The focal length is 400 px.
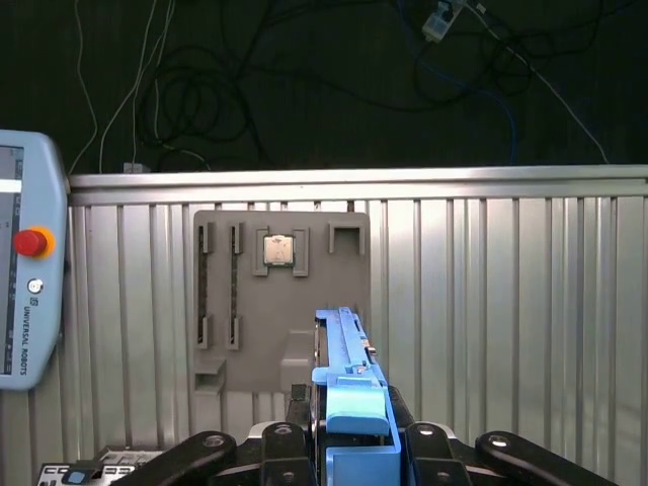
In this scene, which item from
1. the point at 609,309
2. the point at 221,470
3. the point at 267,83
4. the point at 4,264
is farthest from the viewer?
the point at 267,83

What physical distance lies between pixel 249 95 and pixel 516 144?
897 mm

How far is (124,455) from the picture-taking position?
473mm

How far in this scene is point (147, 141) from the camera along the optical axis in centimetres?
131.6

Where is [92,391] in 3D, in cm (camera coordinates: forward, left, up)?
(49.1, 28.7, -17.7)

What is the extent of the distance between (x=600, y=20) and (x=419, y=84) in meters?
0.63

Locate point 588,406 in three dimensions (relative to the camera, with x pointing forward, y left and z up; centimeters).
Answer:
(49.3, -33.0, -19.7)

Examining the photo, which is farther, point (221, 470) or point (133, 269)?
point (133, 269)

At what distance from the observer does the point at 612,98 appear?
51.66 inches

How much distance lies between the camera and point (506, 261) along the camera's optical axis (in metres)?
0.49

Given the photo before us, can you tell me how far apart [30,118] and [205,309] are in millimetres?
1287

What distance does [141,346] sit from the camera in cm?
48.9

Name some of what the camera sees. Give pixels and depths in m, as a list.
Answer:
- disk (348, 366): 0.145 m
- chip (279, 250): 0.464 m

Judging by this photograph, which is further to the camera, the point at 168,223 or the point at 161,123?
the point at 161,123

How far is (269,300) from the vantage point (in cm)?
47.8

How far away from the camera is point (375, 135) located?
1314 millimetres

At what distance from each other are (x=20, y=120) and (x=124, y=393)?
4.179ft

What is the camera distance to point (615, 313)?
49.0 centimetres
